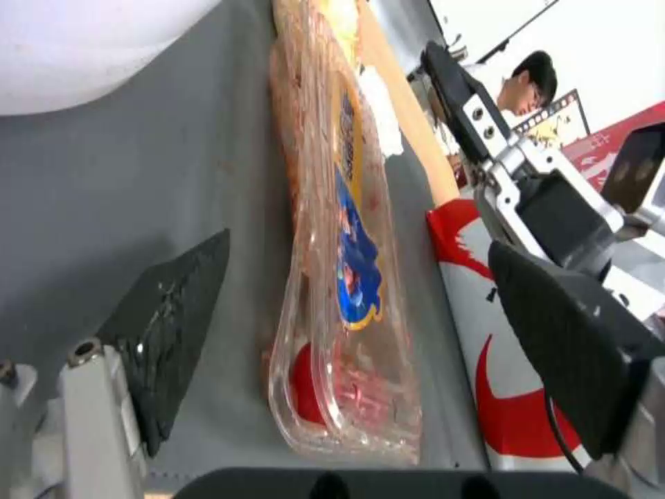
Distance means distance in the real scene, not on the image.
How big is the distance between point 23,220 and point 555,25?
3542 mm

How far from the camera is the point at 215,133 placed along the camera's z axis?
17.0 centimetres

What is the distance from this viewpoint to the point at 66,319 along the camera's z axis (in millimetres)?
95

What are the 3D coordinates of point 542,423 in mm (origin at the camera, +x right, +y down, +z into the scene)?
(216, 133, 341)

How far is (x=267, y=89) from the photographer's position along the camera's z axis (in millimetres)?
223

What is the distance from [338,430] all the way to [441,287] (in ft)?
1.131

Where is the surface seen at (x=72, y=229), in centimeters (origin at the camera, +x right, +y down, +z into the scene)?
(-8.1, -0.5, 10.3)

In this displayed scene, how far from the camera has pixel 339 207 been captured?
153 mm

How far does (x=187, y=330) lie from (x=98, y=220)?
0.045 meters

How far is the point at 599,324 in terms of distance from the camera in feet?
0.255

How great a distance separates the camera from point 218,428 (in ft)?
0.404

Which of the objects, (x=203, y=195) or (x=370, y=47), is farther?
(x=370, y=47)

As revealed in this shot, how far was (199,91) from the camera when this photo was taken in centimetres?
16.9

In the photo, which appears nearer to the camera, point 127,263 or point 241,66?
point 127,263

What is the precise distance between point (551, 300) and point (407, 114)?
23.51 inches

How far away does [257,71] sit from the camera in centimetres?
21.9

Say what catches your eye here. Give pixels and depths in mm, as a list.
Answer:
- trays (346, 278): 144 mm

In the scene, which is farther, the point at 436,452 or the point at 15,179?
the point at 436,452
